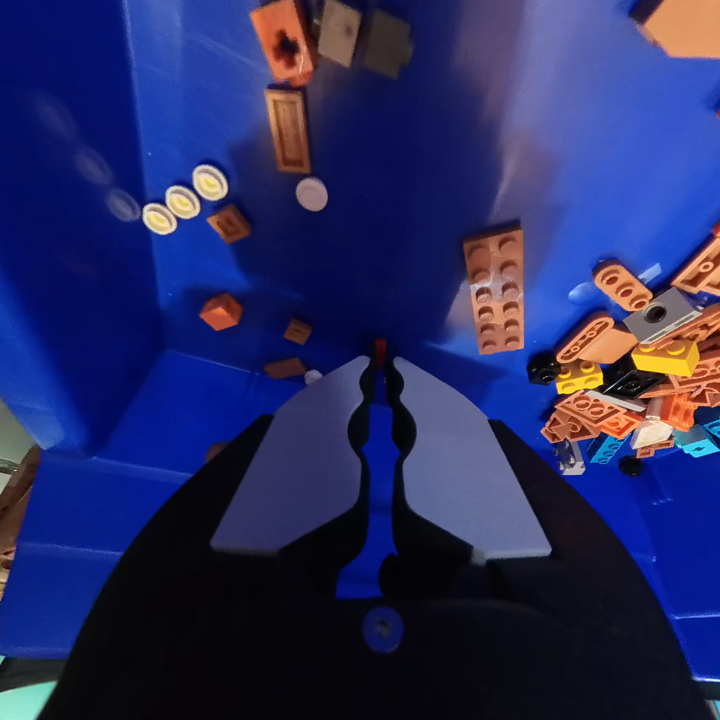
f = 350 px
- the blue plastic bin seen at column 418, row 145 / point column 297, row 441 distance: 7.7 centimetres
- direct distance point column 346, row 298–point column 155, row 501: 9.6 centimetres
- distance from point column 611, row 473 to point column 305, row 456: 20.2 centimetres
